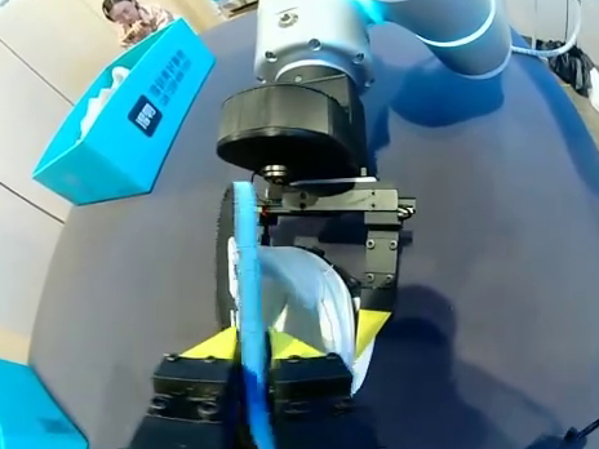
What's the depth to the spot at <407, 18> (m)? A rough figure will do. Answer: ~0.17m
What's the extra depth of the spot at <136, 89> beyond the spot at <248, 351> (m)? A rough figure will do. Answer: ~0.24m
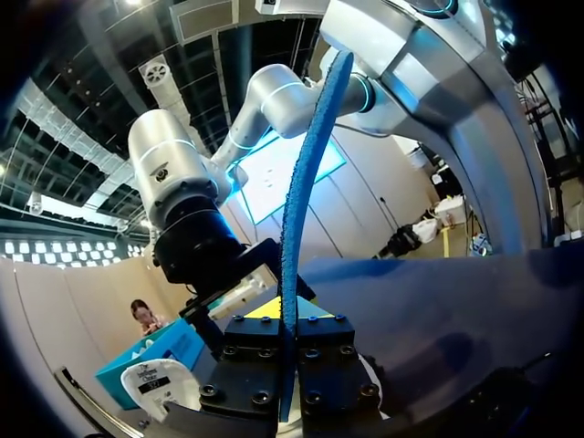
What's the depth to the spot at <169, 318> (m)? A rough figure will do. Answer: ~2.03m
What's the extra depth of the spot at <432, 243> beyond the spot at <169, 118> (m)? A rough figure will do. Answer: ~1.51m
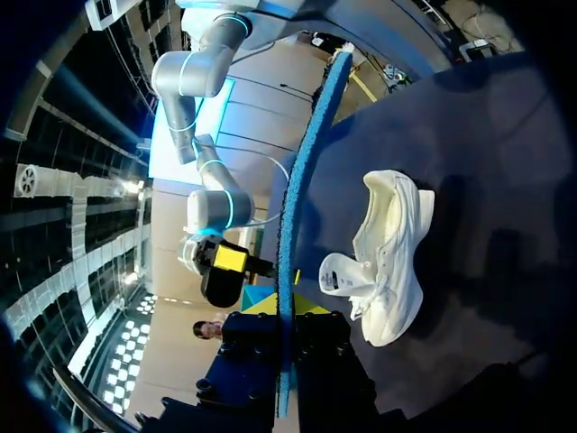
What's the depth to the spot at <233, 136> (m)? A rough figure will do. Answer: ~2.02m
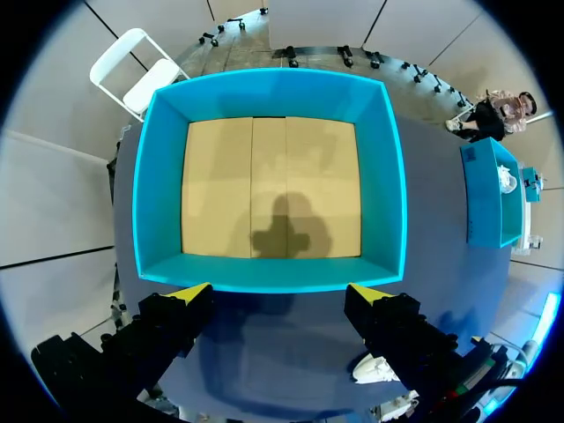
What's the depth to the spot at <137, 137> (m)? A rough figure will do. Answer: ~0.34m
